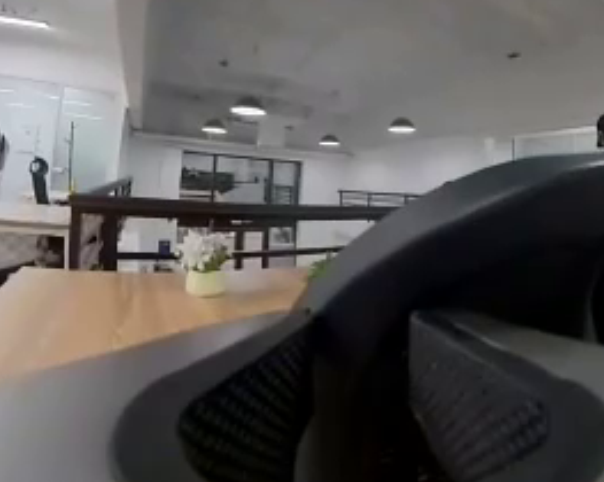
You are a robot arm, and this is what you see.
What's the distance to the surface at [522, 10] from the camera position in m? Roughly is fine. Around 3.1 metres.
Using depth, how far is the surface at [400, 1] from the surface at [522, 10] in m? Roughly is fine. roughly 1.6 metres
How much farther from the camera is the surface at [221, 104] than the surface at [568, 14] in m? Roughly is fine. I'd say 3.1 metres.
Quick sanity check: the surface at [396, 182] more than 3 metres out from the camera? Yes
Checking: how far is the surface at [568, 14] from the surface at [396, 182] in m? Roughly is fine. Straight line: 4.0 metres.
Does the surface at [272, 60] appear closer to the camera than the surface at [400, 1] in this picture? No
